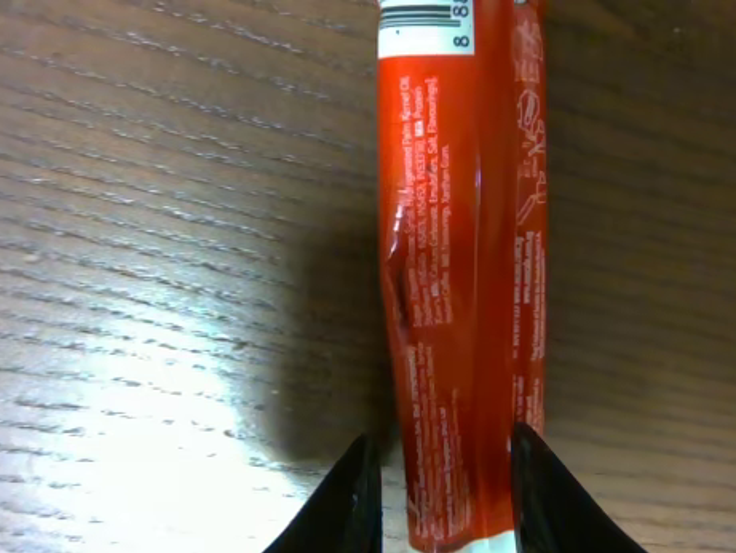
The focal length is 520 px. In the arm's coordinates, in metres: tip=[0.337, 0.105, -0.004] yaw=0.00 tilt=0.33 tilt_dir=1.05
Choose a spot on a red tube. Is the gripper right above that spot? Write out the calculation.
Red tube: at (462, 240)
Where the gripper would land: (431, 475)
Offset right in the picture: about 0.004 m
Offset up in the picture: about 0.044 m
Picture right, in the arm's axes = (cos(yaw), sin(yaw)) = (cos(0.00), sin(0.00)) = (1.000, 0.000)
Picture up, in the arm's axes = (-sin(yaw), cos(yaw)) = (0.000, 1.000)
Move = offset right * picture right + offset up * picture up = 0.004 * (1.000, 0.000) + 0.044 * (0.000, 1.000) = (0.004, 0.044) m
New position = tip + move = (0.337, 0.105) + (0.004, 0.044) = (0.341, 0.149) m
Length of the move = sqrt(0.004^2 + 0.044^2) = 0.044 m
Lined up (within 0.02 m)? 0.044 >= 0.02, so no
